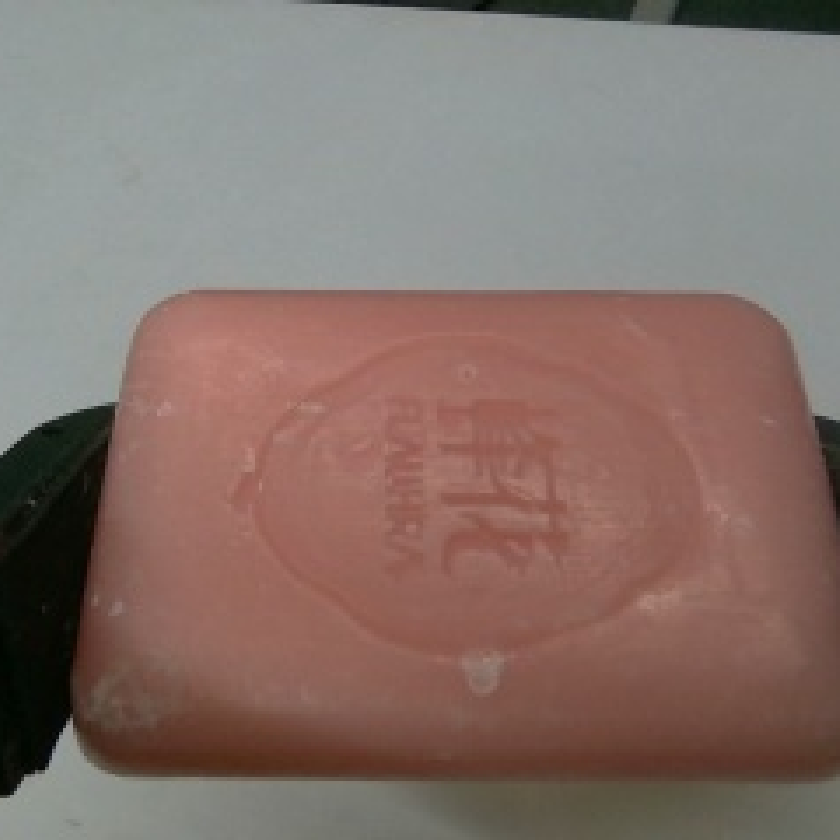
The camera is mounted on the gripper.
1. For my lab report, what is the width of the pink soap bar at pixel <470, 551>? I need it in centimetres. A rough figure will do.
Just about 5 centimetres.
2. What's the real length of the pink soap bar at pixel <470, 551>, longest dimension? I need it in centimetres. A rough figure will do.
Estimated 7 centimetres.
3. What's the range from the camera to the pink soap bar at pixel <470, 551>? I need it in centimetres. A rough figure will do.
It's about 7 centimetres away.
